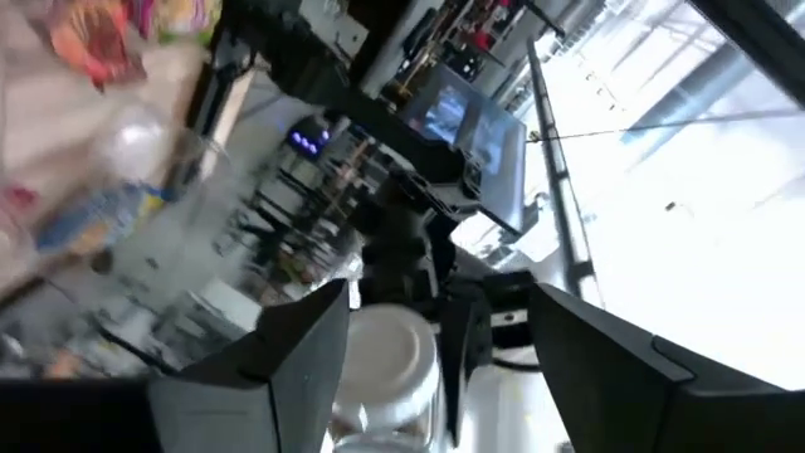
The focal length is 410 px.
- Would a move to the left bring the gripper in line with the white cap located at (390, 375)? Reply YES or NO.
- YES
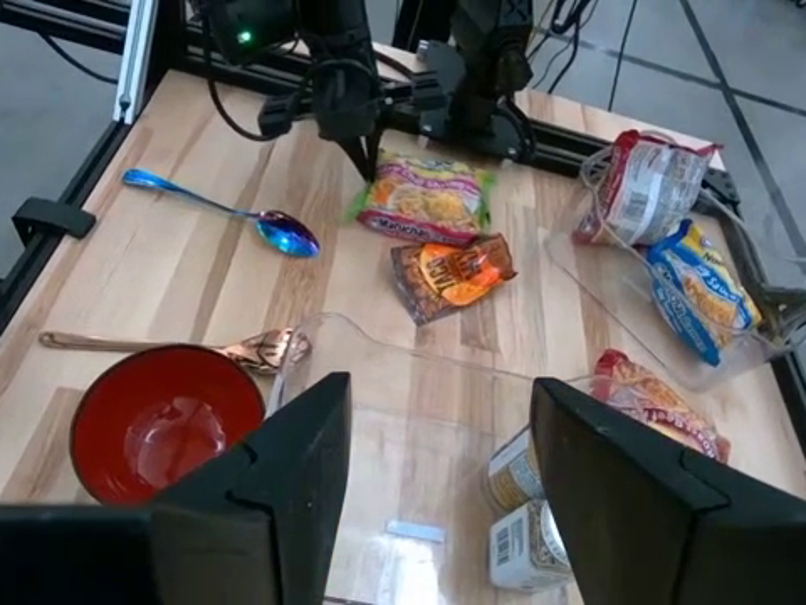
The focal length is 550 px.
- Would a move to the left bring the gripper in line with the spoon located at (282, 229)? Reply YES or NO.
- YES
